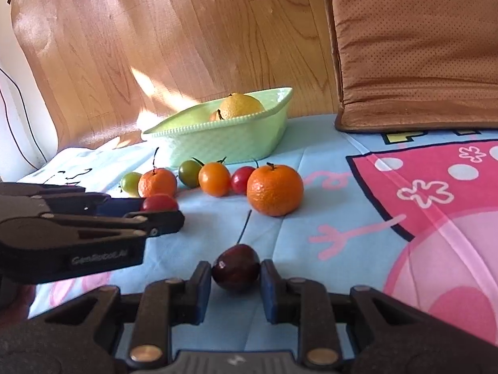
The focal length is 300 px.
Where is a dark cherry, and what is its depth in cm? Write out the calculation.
Location: (235, 268)
Endpoints: (220, 286), (255, 251)
Span in pixels = √((255 - 220)² + (286 - 251)²) = 49 px
Actual span ≈ 2.4 cm
Depth = focal length × actual span / span in pixels = 300 × 2.4 / 49 = 14.7 cm
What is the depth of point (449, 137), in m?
0.251
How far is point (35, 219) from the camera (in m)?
0.145
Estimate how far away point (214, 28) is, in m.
0.440
